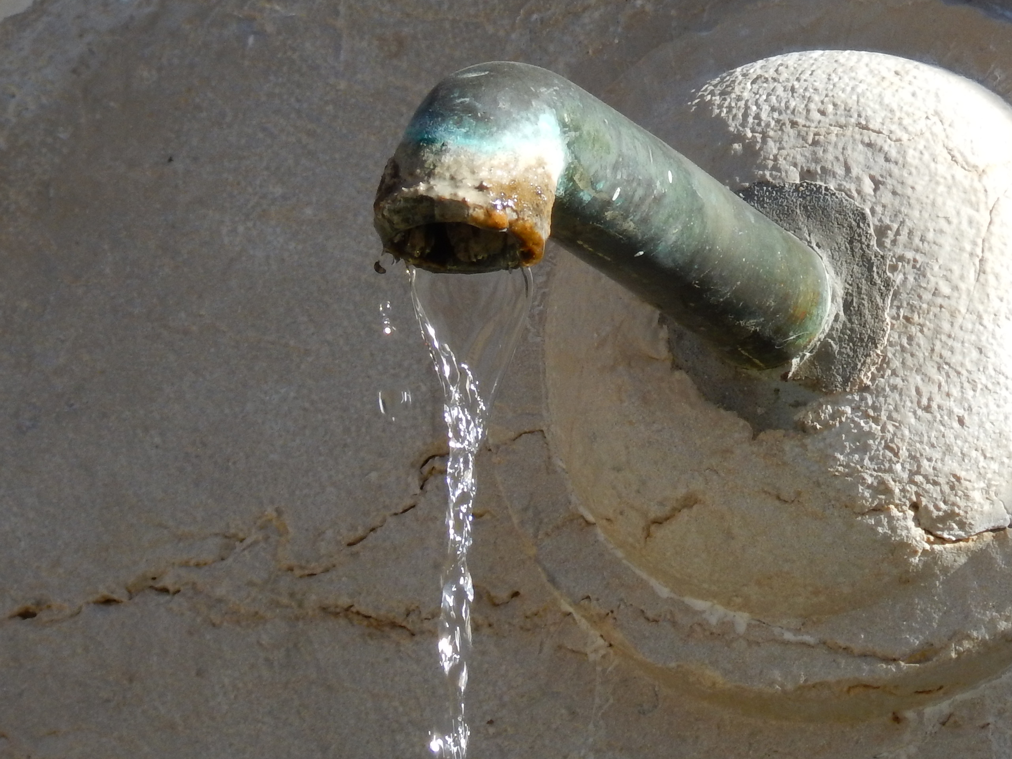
In the real scene, the circular carved recess seen at (940, 407) and the curved metal pipe seen at (596, 209) are separated by 124 millimeters, point to point.
Of the curved metal pipe and the circular carved recess, the camera is farther from the circular carved recess.
The straight-line distance between the surface at (93, 594) and the surface at (858, 128) is 266 millimeters.
Between the surface at (108, 245) and the surface at (858, 128), the greater distance from the camera belongs to the surface at (108, 245).
The surface at (93, 594) lies at roughly 635 millimeters from the camera.
From where the picture was taken, the surface at (838, 68) is about 563 millimeters away.
In the real scene, the surface at (108, 245) and the surface at (838, 68) are separated by 237 millimeters, point to point.
